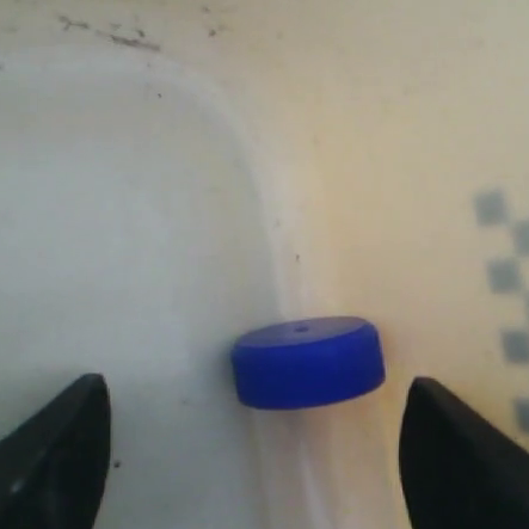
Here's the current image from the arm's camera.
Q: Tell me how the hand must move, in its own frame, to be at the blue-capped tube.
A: Looks like 0.9 centimeters to the right, 1.3 centimeters up and 0.1 centimeters back.
